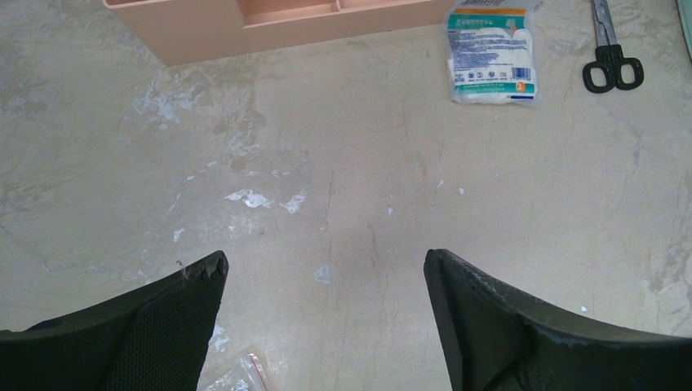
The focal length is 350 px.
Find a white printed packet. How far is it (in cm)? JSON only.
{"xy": [489, 28], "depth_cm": 33.8}
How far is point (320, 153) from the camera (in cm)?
32.4
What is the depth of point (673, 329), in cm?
34.1
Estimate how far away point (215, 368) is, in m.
0.303
